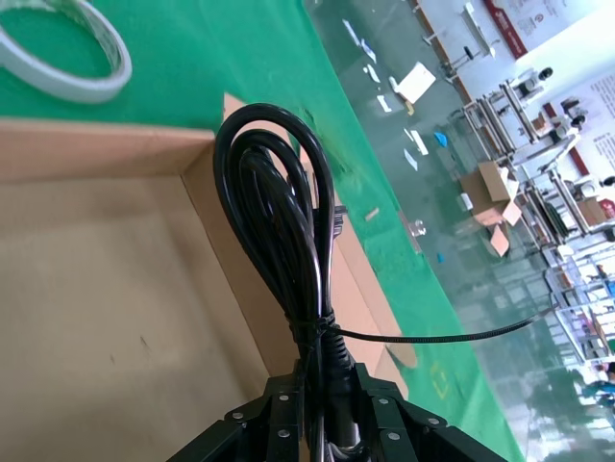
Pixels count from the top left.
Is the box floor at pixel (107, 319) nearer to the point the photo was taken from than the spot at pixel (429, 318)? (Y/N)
Y.

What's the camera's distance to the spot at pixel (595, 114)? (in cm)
Looks like 604.3 cm.

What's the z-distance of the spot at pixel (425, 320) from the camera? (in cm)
Estimated at 53.0 cm.

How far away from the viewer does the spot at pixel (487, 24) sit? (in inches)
Depth: 248.8 in.

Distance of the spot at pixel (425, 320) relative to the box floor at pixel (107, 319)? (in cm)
That's roughly 42.7 cm.

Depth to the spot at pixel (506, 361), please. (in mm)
About 3311 mm from the camera.

